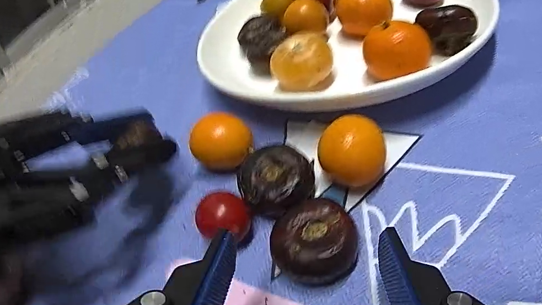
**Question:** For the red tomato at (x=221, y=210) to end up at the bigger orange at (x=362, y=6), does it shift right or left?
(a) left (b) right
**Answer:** b

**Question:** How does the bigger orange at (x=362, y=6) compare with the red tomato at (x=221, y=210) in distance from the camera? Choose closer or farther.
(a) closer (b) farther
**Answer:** b

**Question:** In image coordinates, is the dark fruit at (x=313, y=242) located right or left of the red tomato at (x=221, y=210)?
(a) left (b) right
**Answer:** b

